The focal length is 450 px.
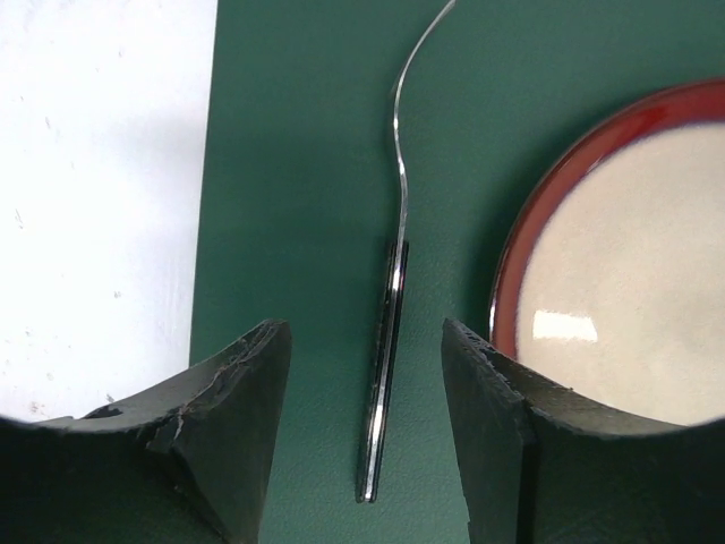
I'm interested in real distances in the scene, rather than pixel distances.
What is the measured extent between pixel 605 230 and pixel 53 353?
250 mm

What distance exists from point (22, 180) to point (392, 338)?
18.0 centimetres

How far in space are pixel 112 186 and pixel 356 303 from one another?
121 mm

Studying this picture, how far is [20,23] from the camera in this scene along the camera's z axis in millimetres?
193

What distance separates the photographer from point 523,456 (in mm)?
71

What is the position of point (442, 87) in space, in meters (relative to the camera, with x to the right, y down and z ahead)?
(0.035, -0.083, 0.195)

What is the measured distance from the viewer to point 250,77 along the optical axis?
0.195m

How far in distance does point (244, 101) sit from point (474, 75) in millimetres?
102

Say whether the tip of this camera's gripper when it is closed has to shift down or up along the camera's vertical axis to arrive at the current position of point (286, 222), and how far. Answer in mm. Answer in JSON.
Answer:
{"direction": "up", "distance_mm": 42}

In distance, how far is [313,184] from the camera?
0.197m

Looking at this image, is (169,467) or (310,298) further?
(310,298)

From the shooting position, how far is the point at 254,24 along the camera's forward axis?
0.636 ft

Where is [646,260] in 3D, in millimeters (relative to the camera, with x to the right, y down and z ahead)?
(121, -7, 188)

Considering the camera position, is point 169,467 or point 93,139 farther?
point 93,139

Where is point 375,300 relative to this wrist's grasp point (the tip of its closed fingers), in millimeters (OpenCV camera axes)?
(6, -7, 50)

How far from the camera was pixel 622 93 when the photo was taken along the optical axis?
195 mm

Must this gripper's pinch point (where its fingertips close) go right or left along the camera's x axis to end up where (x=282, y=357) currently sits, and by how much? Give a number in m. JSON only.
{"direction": "left", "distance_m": 0.025}

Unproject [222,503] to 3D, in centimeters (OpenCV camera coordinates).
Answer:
(-2.7, 4.3, 8.4)

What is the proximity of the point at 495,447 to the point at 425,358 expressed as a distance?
113 millimetres

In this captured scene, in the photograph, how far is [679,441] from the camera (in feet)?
0.131

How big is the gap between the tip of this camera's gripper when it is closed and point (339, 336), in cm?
5.2

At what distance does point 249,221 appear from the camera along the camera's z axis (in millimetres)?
198

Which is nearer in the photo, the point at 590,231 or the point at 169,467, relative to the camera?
the point at 169,467

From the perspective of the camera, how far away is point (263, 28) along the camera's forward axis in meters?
0.194

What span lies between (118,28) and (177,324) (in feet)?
0.437
